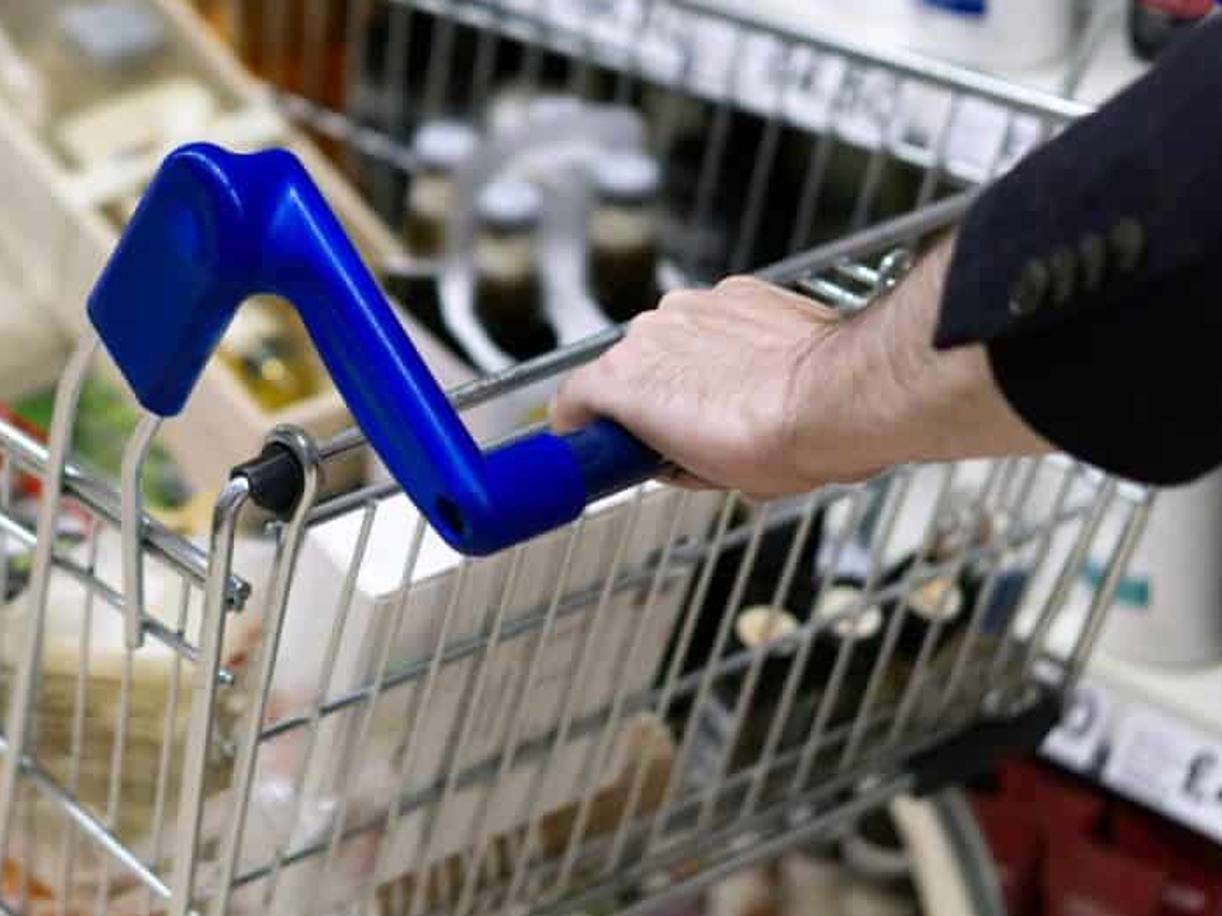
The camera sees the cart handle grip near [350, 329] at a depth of 1.32 metres.
